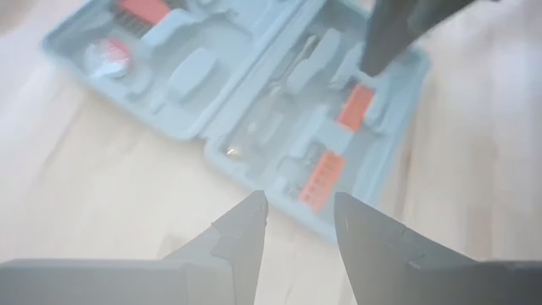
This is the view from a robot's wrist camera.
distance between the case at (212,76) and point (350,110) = 11.3 cm
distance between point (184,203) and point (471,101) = 30.1 cm
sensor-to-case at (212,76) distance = 20.7 cm
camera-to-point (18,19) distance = 20.1 cm
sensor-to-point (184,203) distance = 19.1 cm
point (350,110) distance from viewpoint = 22.3 cm
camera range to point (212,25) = 22.6 cm
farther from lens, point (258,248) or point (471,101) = point (471,101)
